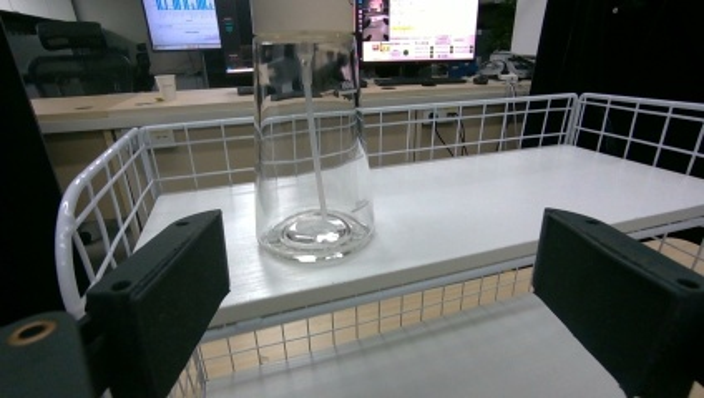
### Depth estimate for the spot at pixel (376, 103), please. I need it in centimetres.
144.8

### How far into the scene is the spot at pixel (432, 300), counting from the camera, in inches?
17.7

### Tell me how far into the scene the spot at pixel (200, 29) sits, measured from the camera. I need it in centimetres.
347.6

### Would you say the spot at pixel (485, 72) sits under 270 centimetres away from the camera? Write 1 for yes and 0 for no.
1

